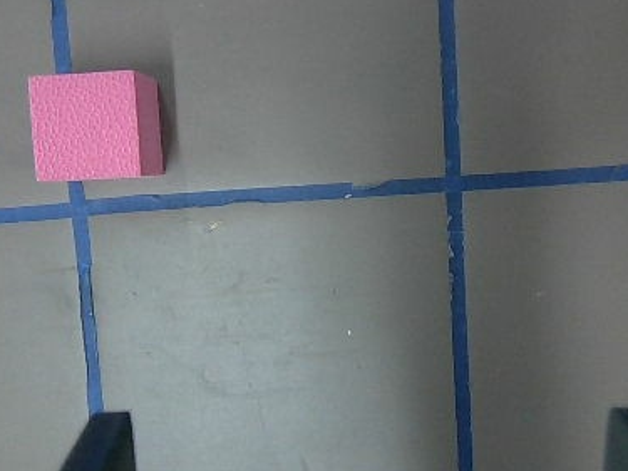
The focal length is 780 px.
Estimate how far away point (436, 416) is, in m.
0.506
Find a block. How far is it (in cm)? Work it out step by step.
Pixel: (96, 129)
Edges: (32, 129), (160, 122)
Span in the image = √((160 - 32)² + (129 - 122)²) = 128 px
Real span ≈ 7.4 cm
Depth = focal length × real span / span in the image = 780 × 7.4 / 128 = 45.1 cm
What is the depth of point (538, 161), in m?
0.487
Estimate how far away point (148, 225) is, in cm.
49.9
